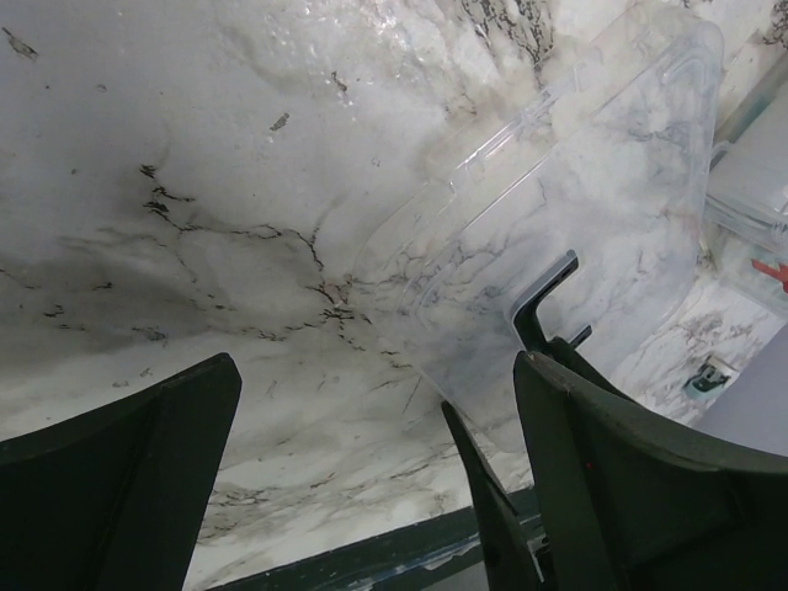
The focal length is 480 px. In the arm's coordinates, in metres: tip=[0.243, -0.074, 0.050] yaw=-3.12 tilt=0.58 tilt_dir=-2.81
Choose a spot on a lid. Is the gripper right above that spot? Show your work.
Lid: at (595, 169)
Going straight down, the gripper lands at: (320, 294)
Gap right in the picture ~ 0.138 m
Gap up in the picture ~ 0.015 m
Picture right, in the arm's axes = (cos(yaw), sin(yaw)) = (cos(-3.12), sin(-3.12)) = (-1.000, -0.022)
Picture up, in the arm's axes = (-sin(yaw), cos(yaw)) = (0.022, -1.000)
Move = gap right * picture right + gap up * picture up = 0.138 * (-1.000, -0.022) + 0.015 * (0.022, -1.000) = (-0.138, -0.018) m
New position = tip + move = (0.243, -0.074) + (-0.138, -0.018) = (0.105, -0.092) m
Distance to move = sqrt((-0.138)**2 + (-0.018)**2) = 0.139 m
Lined up (within 0.02 m)? 0.139 >= 0.02, so no
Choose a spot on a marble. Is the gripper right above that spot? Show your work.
Marble: at (206, 154)
Going straight down, the gripper lands at: (320, 294)
Gap right in the picture ~ -0.026 m
Gap up in the picture ~ 0.060 m
Picture right, in the arm's axes = (cos(yaw), sin(yaw)) = (cos(-3.12), sin(-3.12)) = (-1.000, -0.022)
Picture up, in the arm's axes = (-sin(yaw), cos(yaw)) = (0.022, -1.000)
Move = gap right * picture right + gap up * picture up = -0.026 * (-1.000, -0.022) + 0.060 * (0.022, -1.000) = (0.027, -0.059) m
New position = tip + move = (0.243, -0.074) + (0.027, -0.059) = (0.270, -0.133) m
Distance to move = sqrt(0.027**2 + (-0.059)**2) = 0.065 m
Lined up (within 0.02 m)? 0.065 >= 0.02, so no
